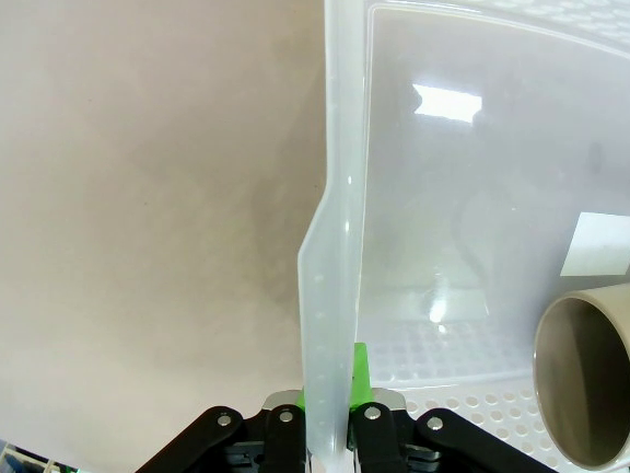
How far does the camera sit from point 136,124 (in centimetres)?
14.4

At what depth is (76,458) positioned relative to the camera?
0.968 ft

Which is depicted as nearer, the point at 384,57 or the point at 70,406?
the point at 384,57

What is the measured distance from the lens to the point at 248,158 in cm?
15.1

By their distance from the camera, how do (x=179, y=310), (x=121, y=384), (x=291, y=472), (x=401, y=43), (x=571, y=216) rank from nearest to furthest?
(x=291, y=472)
(x=401, y=43)
(x=571, y=216)
(x=179, y=310)
(x=121, y=384)

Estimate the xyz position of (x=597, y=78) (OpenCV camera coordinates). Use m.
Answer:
(0.113, -0.065, 0.122)

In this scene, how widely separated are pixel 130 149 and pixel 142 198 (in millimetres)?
22

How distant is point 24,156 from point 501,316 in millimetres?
250

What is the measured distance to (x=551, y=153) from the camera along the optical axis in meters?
0.139

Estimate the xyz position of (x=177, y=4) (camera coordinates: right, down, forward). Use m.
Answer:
(-0.050, -0.084, 0.122)

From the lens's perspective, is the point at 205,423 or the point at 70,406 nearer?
the point at 205,423

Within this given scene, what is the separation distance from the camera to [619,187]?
5.68 inches

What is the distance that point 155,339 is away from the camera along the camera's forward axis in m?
0.202

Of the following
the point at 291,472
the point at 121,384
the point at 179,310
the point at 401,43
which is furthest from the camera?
the point at 121,384

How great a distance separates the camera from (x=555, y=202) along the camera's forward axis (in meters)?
0.151

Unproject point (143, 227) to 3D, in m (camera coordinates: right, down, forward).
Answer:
(-0.077, -0.005, 0.168)

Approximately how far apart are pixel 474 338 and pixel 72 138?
217mm

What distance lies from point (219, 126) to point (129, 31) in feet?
0.175

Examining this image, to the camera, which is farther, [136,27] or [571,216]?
[571,216]

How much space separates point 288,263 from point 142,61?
0.104 meters

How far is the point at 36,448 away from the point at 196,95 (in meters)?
0.405

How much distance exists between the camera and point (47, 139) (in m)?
0.147

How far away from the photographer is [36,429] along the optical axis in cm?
27.7
